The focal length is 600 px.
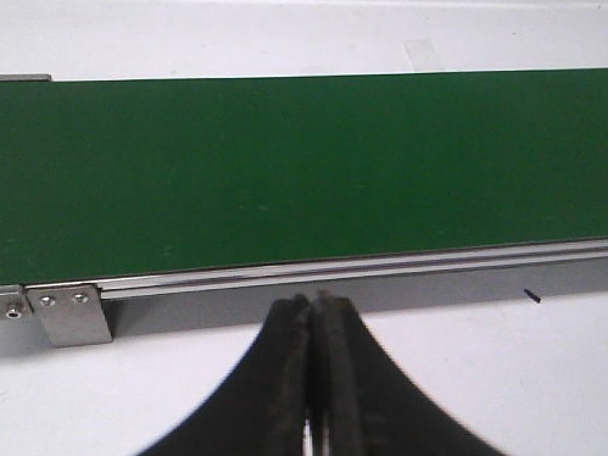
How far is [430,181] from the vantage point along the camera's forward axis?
37.2cm

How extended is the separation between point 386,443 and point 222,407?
0.86 inches

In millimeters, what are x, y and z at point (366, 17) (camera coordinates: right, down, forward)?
(61, -205, 576)

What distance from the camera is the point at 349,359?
0.303ft

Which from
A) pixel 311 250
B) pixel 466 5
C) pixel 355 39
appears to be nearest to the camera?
pixel 311 250

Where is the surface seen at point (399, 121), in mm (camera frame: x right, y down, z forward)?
(64, -72, 400)

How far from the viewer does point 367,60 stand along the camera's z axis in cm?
54.0

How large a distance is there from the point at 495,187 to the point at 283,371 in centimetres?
31.4

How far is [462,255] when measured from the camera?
349 millimetres

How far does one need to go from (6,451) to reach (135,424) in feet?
0.217

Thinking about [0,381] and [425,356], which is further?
[425,356]

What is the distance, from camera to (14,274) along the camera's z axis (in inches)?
12.10

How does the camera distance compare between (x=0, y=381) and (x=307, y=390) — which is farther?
(x=0, y=381)

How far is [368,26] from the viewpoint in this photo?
0.569 metres

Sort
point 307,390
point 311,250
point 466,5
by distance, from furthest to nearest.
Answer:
point 466,5, point 311,250, point 307,390

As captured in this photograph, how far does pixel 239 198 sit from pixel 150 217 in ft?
0.169

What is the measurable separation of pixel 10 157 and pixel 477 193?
0.916 feet

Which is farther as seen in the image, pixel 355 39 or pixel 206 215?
pixel 355 39

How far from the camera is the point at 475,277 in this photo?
420 mm

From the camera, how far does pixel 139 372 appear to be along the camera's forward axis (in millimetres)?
358

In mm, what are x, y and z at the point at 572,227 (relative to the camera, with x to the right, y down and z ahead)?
(163, -1, 363)

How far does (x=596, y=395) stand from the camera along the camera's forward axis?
381 millimetres

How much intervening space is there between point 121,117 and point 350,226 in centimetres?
16.1
